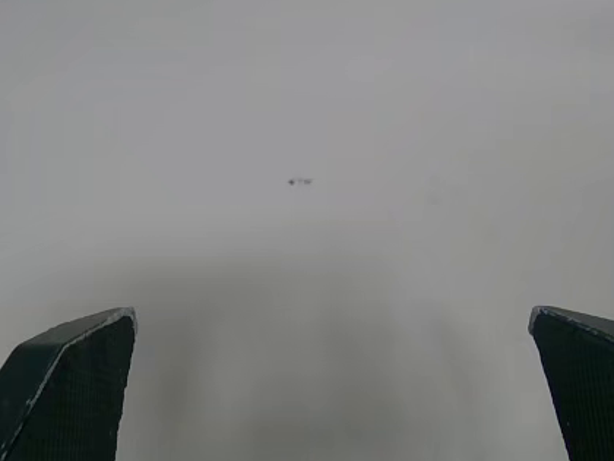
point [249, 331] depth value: 0.189 m
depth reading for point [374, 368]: 0.174 m
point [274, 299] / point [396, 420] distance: 0.062 m
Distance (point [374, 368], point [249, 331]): 0.043 m
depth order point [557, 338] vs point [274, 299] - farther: point [274, 299]
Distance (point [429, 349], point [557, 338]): 0.084 m
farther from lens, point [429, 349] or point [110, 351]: point [429, 349]
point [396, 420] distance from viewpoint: 0.158 m
